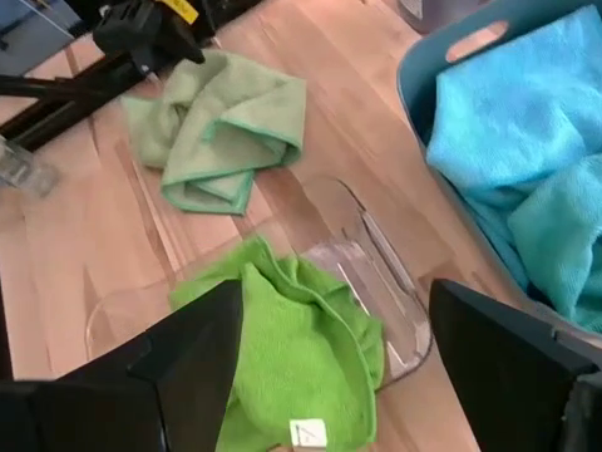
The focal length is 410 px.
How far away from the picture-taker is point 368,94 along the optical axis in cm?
49.0

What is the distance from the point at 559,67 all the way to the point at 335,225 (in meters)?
0.242

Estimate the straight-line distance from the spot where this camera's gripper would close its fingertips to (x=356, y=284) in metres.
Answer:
0.301

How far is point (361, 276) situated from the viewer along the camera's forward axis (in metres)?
0.406

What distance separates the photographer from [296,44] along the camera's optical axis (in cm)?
55.7

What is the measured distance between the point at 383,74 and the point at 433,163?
23.3 centimetres

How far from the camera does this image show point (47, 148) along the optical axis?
2.030ft

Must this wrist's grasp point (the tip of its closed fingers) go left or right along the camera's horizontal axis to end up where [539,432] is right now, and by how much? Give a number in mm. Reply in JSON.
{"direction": "right", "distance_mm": 27}

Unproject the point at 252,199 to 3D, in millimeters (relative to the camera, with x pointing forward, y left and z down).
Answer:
(478, 56, -32)

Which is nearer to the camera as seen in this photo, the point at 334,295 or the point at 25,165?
the point at 334,295

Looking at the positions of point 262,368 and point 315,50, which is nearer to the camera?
point 262,368

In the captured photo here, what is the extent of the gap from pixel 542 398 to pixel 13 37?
3.182 m

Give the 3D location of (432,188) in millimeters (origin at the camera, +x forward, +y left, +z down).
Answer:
(421, -136, -38)

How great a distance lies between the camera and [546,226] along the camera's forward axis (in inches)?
10.83

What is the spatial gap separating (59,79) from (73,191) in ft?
0.531

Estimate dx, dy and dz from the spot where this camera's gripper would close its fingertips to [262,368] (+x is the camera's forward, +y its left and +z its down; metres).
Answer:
(0.163, 0.037, 0.077)

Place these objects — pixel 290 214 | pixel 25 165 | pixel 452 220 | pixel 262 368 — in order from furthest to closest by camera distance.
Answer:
pixel 25 165 → pixel 290 214 → pixel 452 220 → pixel 262 368

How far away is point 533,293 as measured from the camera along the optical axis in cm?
28.9

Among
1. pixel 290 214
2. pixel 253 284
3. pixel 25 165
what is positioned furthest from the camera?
pixel 25 165

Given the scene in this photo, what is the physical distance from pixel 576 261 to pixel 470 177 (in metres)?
0.087

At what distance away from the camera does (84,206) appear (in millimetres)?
549

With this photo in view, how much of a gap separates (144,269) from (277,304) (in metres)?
0.241

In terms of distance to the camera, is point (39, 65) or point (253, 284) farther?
point (39, 65)

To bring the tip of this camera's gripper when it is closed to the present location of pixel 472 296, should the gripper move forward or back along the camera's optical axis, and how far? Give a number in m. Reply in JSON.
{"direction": "back", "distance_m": 0.018}

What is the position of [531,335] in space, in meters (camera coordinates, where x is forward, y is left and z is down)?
(0.071, -0.041, 0.019)

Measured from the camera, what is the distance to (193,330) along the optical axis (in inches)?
2.95

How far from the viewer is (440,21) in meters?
0.485
